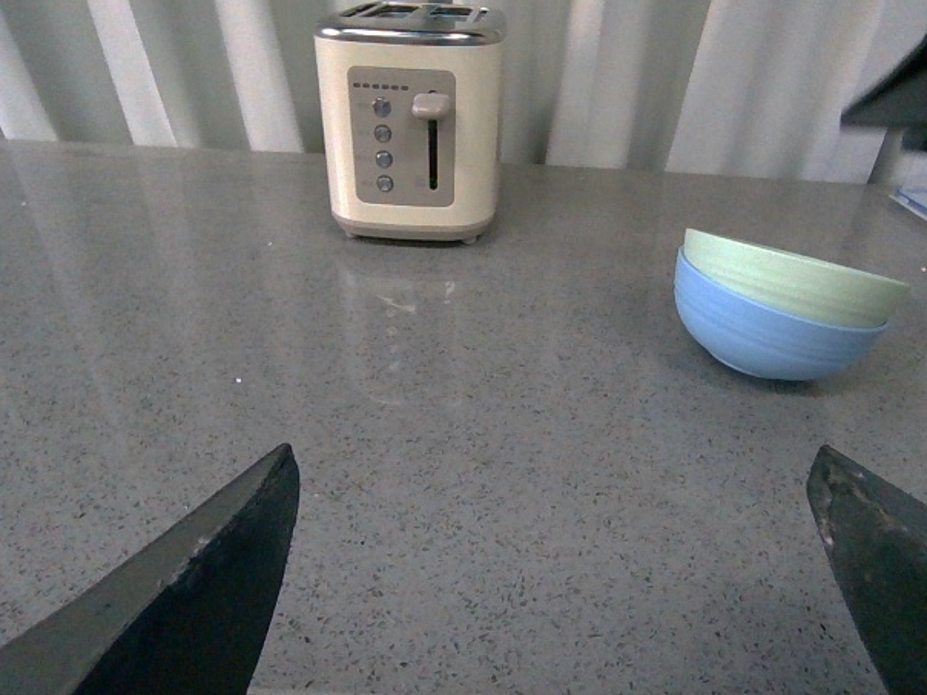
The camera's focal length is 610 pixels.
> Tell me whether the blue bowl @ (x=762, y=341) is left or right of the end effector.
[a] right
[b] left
[a]
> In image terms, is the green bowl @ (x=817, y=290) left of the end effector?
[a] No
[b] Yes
[a]
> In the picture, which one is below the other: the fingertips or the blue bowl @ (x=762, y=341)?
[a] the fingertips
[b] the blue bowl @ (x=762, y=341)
[a]
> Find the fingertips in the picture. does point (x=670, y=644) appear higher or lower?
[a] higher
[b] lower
[b]
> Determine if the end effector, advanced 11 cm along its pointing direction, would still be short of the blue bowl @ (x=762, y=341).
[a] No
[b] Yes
[b]
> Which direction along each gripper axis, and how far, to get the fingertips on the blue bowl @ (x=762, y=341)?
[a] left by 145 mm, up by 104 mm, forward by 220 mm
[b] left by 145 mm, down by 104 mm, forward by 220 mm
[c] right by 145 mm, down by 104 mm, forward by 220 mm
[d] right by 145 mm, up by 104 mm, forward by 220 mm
[c]
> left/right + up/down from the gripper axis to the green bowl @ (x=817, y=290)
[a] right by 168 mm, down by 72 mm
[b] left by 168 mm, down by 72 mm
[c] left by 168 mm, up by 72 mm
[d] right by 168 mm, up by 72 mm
[a]
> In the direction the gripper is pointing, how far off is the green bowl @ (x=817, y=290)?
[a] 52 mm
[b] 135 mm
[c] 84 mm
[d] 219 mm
[d]
